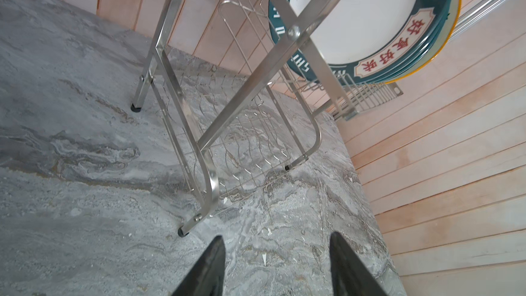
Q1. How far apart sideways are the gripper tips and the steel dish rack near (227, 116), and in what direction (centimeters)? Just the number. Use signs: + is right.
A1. -5.2

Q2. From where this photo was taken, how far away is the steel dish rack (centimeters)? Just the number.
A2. 20.9

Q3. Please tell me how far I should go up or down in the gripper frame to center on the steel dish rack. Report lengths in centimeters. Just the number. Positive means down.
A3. -0.3

